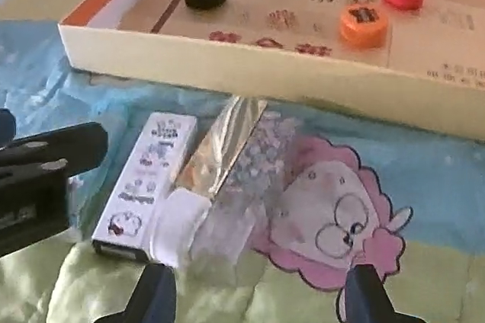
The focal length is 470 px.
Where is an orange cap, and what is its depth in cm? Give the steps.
Location: (363, 25)
Edge pixels: (339, 26), (388, 26)
Apparent size = 388 - 339 = 49 px
Actual size ≈ 3.0 cm
Distance from the camera = focal length · actual size / apparent size = 470 · 3.0 / 49 = 28.8 cm
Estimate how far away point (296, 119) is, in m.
0.212
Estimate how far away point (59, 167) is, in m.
0.121
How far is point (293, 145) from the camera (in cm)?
20.5
